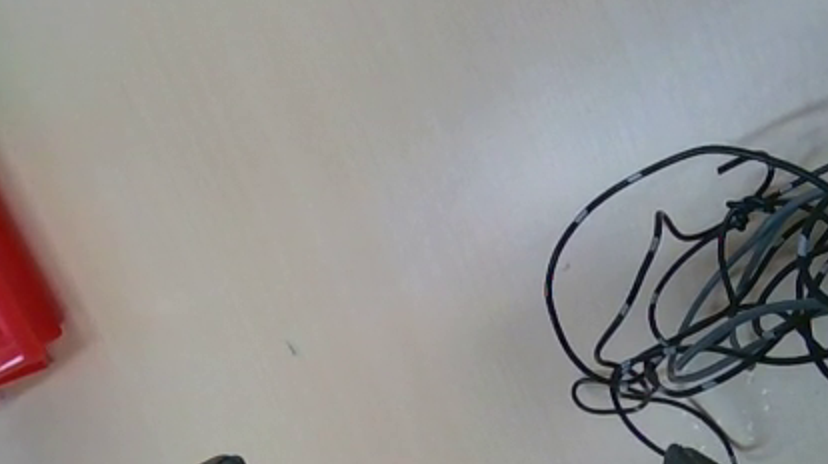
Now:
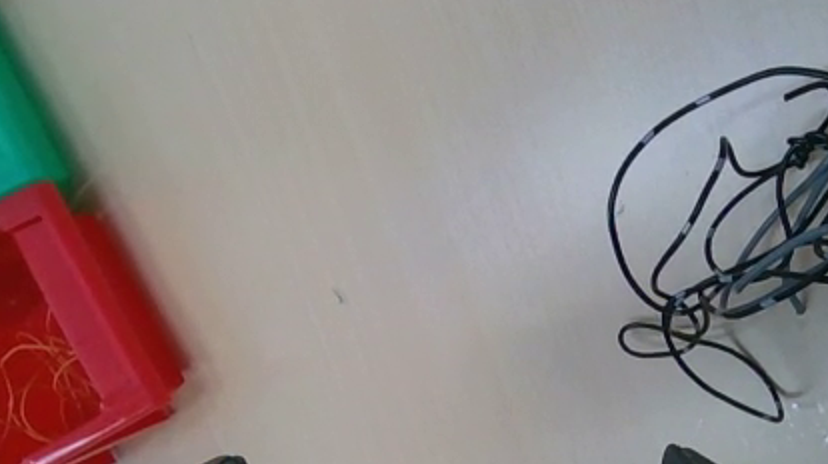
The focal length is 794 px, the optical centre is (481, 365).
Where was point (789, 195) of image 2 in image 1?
[730, 256]
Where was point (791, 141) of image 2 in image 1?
[729, 204]
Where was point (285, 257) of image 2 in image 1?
[229, 311]
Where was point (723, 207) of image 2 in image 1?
[665, 272]
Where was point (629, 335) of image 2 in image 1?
[581, 389]
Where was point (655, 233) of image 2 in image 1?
[598, 292]
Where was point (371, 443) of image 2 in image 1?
out of view
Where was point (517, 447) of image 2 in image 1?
out of view
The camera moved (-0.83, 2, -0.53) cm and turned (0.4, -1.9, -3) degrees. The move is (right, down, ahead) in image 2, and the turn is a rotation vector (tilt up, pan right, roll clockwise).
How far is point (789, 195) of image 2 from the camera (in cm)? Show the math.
Same point in image 1: (730, 256)
Lens distortion: small
Without the rotation = (730, 256) rotated by (-0.4, 1.9, 3) degrees = (764, 274)
Parallax in y = 274 - 195 = 79 px
Pixels from centre = 274 - 365 = -91 px
Depth = (focal length * move down - pixels from centre * move ahead) / parallax = (794 * 2 - (-91) * (-0.53)) / 79 = (1588 - 48.23) / 79 = 1539.77 / 79 = 19.5 cm
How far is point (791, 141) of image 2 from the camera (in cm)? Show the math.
Same point in image 1: (729, 204)
Lens distortion: small
Without the rotation = (729, 204) rotated by (-0.4, 1.9, 3) degrees = (766, 222)
Parallax in y = 222 - 141 = 81 px
Pixels from centre = 222 - 365 = -143 px
Depth = (focal length * move down - pixels from centre * move ahead) / parallax = (794 * 2 - (-143) * (-0.53)) / 81 = (1588 - 75.79) / 81 = 1512.21 / 81 = 18.7 cm
